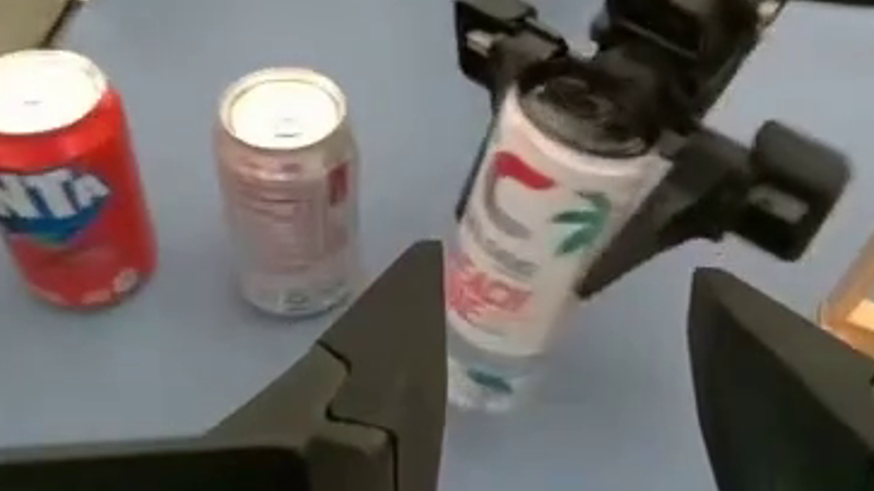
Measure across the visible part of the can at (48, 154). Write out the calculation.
Real span ~ 12.9 cm
Edges: (22, 50), (86, 307)
Span in pixels = sqrt((86 - 22)**2 + (307 - 50)**2) = 265 px
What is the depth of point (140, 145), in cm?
50.3
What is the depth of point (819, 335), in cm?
8.3
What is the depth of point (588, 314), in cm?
48.2
